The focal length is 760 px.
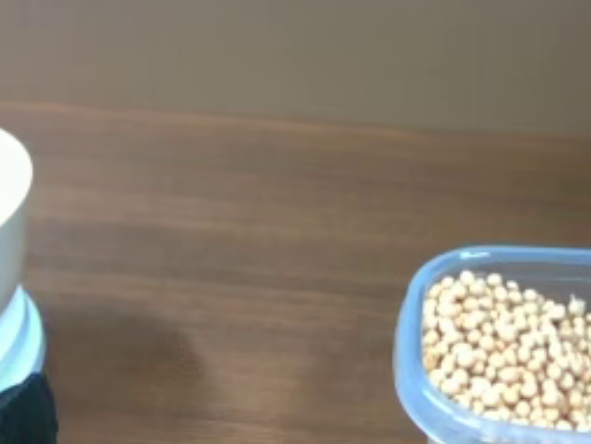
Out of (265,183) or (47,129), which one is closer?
(265,183)

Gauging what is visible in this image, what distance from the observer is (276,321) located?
41.5cm

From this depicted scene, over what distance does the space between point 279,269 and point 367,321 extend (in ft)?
0.227

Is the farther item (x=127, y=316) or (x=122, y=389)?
(x=127, y=316)

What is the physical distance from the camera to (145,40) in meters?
0.627

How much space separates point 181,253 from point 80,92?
0.827ft

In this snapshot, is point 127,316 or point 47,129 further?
point 47,129

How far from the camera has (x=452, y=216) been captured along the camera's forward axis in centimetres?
50.1

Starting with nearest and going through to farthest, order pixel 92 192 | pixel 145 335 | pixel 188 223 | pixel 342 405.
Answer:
pixel 342 405, pixel 145 335, pixel 188 223, pixel 92 192

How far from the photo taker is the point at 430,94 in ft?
1.999

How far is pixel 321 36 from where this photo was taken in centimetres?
59.9

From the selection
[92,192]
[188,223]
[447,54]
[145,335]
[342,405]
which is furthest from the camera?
[447,54]

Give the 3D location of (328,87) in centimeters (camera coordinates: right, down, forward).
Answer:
(2.8, -11.1, 62.1)

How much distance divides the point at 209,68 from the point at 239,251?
0.710 feet

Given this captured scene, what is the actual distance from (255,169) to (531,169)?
208 millimetres

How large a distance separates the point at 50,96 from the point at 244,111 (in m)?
0.163

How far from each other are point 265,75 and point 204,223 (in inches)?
6.91

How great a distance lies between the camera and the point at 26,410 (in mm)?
97

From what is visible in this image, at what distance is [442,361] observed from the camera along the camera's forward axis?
285mm

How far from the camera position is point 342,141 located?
60.3cm

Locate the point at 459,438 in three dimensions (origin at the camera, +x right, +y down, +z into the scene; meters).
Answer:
(0.054, 0.071, 0.251)

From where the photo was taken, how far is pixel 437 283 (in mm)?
323

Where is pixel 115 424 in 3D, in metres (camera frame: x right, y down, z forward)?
(-0.076, 0.087, 0.358)
